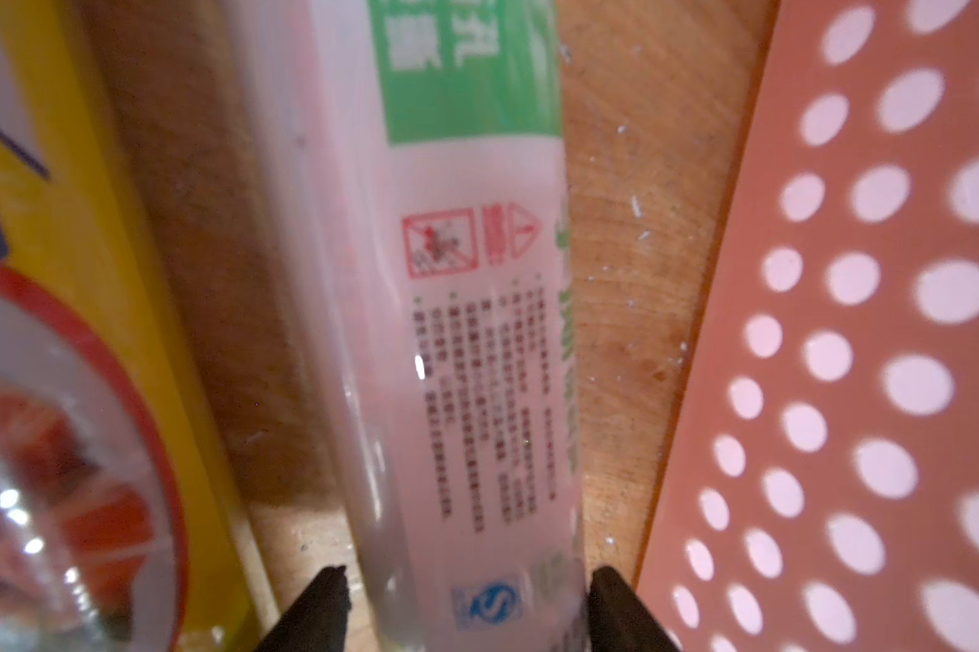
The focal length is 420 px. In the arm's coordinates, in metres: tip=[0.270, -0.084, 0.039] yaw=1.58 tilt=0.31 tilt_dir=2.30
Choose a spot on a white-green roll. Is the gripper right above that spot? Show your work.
White-green roll: at (472, 312)
Spot straight below the gripper: (459, 586)
Error right in the picture ≈ -0.002 m
Error up in the picture ≈ 0.063 m
Picture right, in the arm's axes = (cos(yaw), sin(yaw)) = (cos(1.58), sin(1.58)) = (-0.009, 1.000)
Picture up, in the arm's axes = (-sin(yaw), cos(yaw)) = (-1.000, -0.009)
Move = error right × picture right + error up × picture up = -0.002 × (-0.009, 1.000) + 0.063 × (-1.000, -0.009) = (-0.063, -0.003) m
New position = tip + move = (0.270, -0.084) + (-0.063, -0.003) = (0.207, -0.087) m
Length of the move = √((-0.063)² + (-0.003)²) = 0.063 m
Lined up (within 0.02 m)? 0.063 ≥ 0.02, so no
